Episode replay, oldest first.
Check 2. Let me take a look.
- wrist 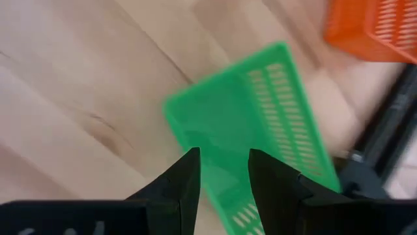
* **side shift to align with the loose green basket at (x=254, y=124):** right by 0.038m
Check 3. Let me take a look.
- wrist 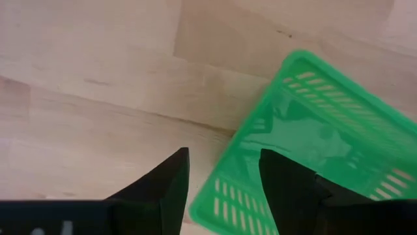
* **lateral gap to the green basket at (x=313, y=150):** right by 0.076m
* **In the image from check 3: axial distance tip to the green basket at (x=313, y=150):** 0.058m
